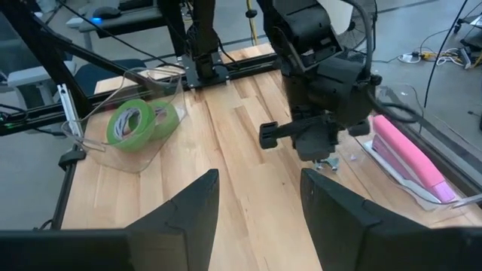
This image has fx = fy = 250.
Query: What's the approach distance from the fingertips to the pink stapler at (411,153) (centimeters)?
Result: 28.3 cm.
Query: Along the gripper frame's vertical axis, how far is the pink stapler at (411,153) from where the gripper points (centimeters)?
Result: 11.7 cm down.
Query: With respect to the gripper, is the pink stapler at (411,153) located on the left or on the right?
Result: Right.
